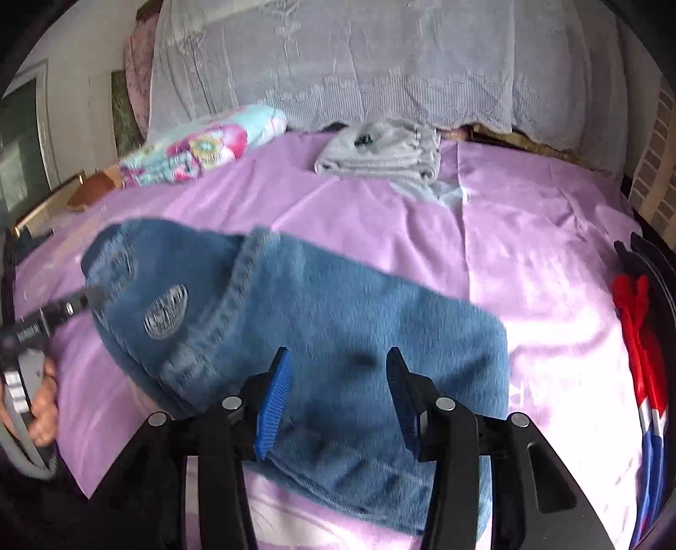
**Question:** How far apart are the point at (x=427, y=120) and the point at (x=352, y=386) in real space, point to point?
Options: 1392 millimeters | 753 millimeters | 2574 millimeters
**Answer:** 753 millimeters

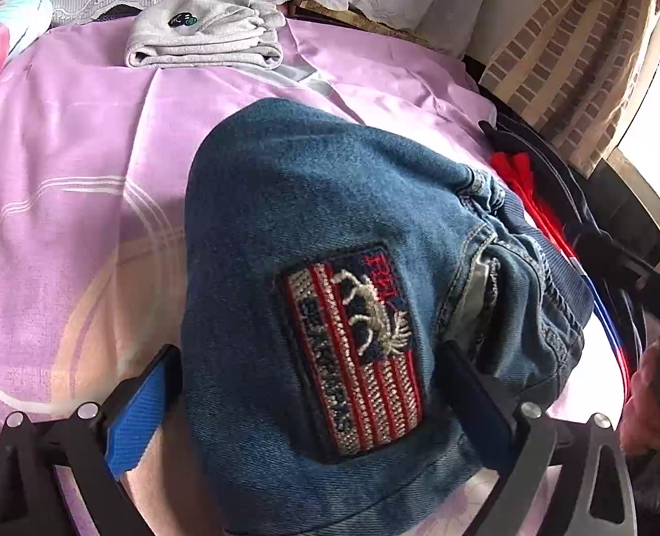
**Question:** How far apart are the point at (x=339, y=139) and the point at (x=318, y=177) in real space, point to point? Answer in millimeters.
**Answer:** 23 millimeters

